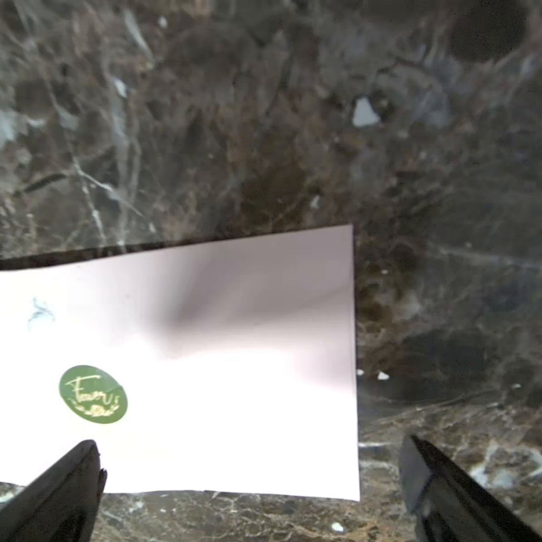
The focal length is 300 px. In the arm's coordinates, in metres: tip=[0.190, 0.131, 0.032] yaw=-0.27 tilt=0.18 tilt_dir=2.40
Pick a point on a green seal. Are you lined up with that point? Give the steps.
Green seal: at (90, 390)
Spot straight below the gripper: (262, 390)
Gap right in the image ≈ -0.075 m
Gap up in the image ≈ -0.009 m
Image right, in the arm's axes = (cos(yaw), sin(yaw)) = (cos(-0.27), sin(-0.27)) = (0.964, -0.267)
Image up, in the arm's axes = (-sin(yaw), cos(yaw)) = (0.267, 0.964)
Move = gap right × image right + gap up × image up = -0.075 × (0.964, -0.267) + (-0.009) × (0.267, 0.964) = (-0.075, 0.011) m
New position = tip + move = (0.190, 0.131) + (-0.075, 0.011) = (0.115, 0.142) m
Distance to move = √((-0.075)² + 0.011²) = 0.076 m
Lined up (within 0.02 m)? 0.076 ≥ 0.02, so no
